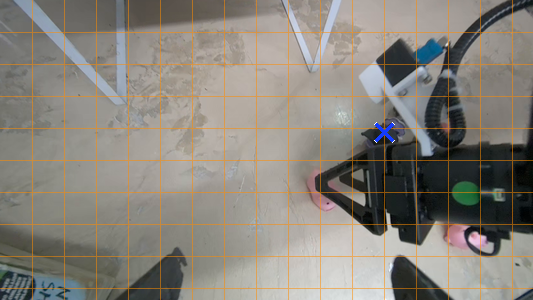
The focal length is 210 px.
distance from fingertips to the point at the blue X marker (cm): 24.9
